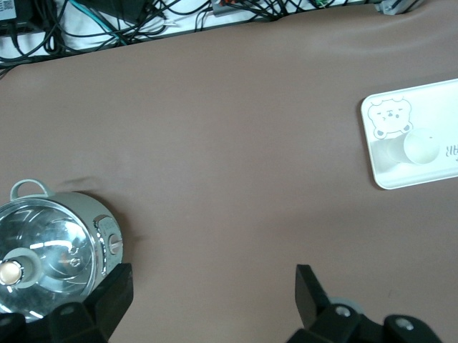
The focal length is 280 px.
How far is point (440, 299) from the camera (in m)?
0.64
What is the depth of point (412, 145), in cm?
55.9
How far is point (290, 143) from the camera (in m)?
0.64
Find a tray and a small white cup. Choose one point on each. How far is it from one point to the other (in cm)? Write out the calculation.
Tray: at (393, 113), depth ≈ 63.9 cm
Small white cup: at (417, 146), depth ≈ 55.9 cm
Gap across the image ≈ 8.5 cm
Depth gap = 63.9 - 55.9 = 8.0 cm
Total distance = sqrt(gap across the image^2 + depth gap^2) = sqrt(8.5^2 + 8.0^2) = 11.7 cm
